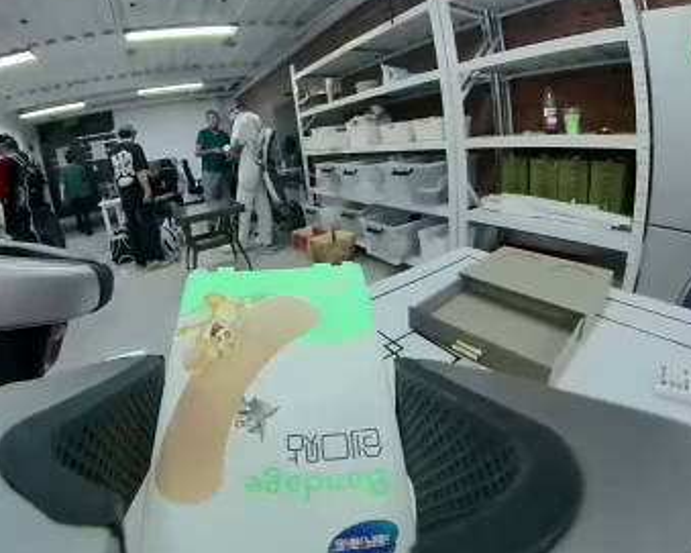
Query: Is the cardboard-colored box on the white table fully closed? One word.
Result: No
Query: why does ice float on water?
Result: Water expands as it freezes, so ice is less dense than liquid water.
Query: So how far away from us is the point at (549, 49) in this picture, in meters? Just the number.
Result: 1.09
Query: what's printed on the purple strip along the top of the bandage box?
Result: The strip along the top of the bandage box is green, not purple, and it has part of a cartoon and a bandage picture over it.
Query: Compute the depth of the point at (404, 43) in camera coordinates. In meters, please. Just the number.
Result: 2.18
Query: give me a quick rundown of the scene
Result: A gripper is holding a white and green bandage box with cartoon characters on it, next to a white table with an open grey-brown box. Behind that are white metal shelves loaded with clear plastic bins and other items. Several people are standing around a dark table in the background of the workshop-like room.
